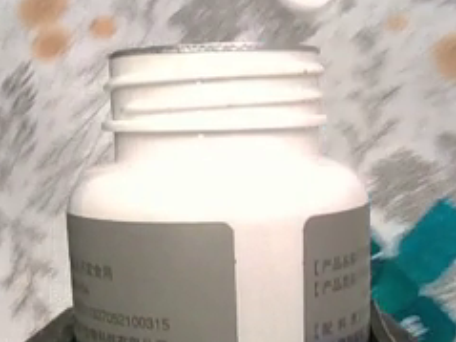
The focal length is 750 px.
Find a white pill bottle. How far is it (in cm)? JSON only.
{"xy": [220, 241], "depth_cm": 10.5}
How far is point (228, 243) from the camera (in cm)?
10.5
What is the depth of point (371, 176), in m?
0.45
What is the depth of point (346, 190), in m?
0.12
